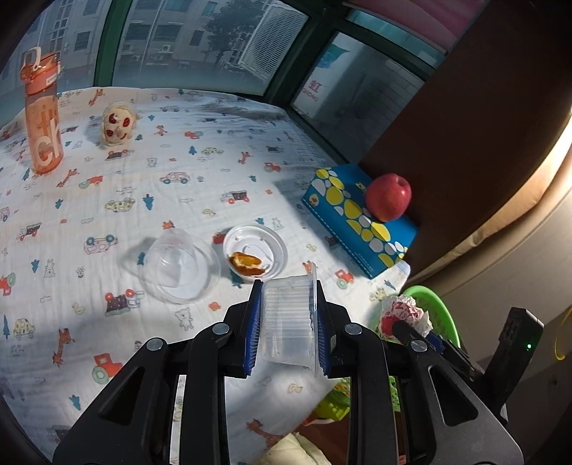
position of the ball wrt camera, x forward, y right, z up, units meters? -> (0.192, 0.120, -0.088)
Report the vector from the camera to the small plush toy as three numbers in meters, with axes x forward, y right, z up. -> (0.272, -0.304, 0.193)
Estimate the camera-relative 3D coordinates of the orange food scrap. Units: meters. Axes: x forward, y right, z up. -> (0.278, -0.052, -0.041)
